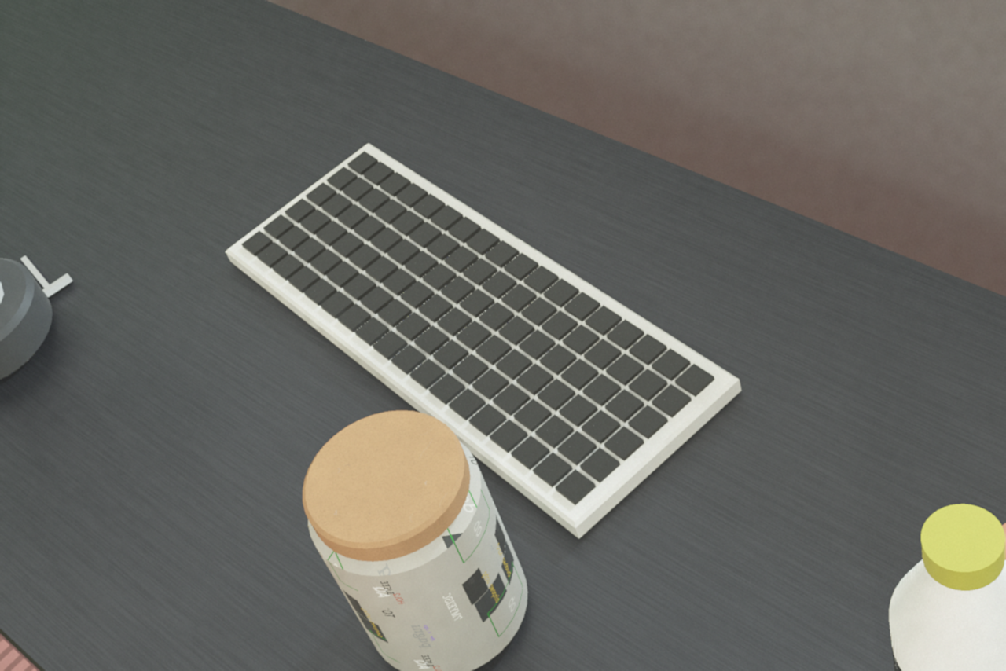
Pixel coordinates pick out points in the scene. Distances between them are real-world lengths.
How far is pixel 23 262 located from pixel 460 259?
0.342 meters

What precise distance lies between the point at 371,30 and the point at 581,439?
3.374ft

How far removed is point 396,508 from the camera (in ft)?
2.350

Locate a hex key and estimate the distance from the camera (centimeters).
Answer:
(44, 280), 107.9 centimeters

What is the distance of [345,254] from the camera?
1.006m

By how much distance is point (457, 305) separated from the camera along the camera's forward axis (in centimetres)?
95.4

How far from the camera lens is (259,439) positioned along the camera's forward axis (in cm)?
93.8

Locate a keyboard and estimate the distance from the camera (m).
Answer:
(486, 335), 0.926 m

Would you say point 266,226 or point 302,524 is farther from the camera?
point 266,226

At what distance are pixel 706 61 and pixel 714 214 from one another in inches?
17.55

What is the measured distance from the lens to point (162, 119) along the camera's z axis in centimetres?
118.7

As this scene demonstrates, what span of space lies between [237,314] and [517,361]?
219 millimetres

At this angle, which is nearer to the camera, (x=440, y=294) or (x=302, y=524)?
(x=302, y=524)

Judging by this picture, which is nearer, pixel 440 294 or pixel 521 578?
pixel 521 578

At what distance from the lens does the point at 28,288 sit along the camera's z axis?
40.77 inches

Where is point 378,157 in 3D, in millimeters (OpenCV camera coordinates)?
(-87, -125, 1069)

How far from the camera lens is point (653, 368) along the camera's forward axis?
2.888ft

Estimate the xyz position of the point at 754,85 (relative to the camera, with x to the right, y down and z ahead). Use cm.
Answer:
(22.4, -22.3, 135.6)

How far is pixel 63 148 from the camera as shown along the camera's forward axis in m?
1.192
